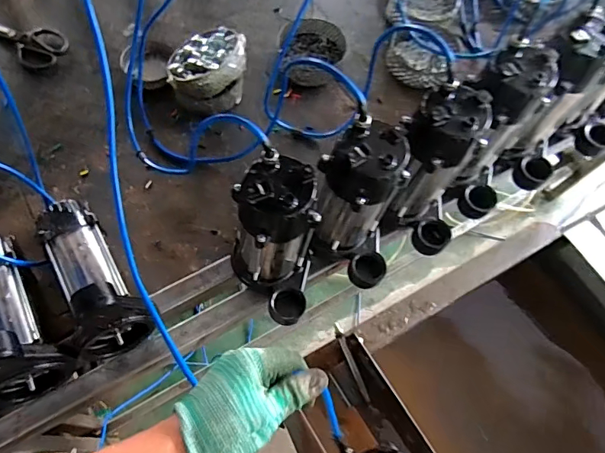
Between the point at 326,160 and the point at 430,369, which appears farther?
the point at 430,369

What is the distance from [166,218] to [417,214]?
0.418 metres

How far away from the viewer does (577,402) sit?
85.8 centimetres

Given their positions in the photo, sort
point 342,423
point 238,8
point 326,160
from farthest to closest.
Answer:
point 238,8 → point 342,423 → point 326,160

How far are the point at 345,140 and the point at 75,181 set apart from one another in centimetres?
48.4

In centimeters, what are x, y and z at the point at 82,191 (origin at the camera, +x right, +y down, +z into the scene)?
(-39.0, -6.1, 74.5)

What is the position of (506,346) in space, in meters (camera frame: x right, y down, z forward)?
(0.410, 0.251, 0.941)

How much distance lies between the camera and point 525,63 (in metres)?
0.646

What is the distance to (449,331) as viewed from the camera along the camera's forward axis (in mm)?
920

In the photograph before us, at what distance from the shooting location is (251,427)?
0.320m

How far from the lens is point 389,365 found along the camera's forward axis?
812 mm

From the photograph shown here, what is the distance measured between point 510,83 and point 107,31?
2.408 ft

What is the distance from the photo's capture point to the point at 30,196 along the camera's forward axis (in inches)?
28.89

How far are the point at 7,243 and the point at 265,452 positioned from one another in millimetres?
997

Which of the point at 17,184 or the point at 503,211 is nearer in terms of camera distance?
the point at 17,184

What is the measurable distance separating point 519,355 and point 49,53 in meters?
1.115

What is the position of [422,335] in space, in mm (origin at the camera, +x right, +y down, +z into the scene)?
(232, 220, 893)

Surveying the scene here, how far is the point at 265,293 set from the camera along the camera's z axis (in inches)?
27.11

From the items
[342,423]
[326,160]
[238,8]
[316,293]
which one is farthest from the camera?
[316,293]

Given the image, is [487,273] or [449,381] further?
[449,381]

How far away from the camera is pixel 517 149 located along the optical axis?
84.8 cm

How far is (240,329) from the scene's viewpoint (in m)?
1.369

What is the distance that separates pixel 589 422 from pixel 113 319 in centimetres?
86.1
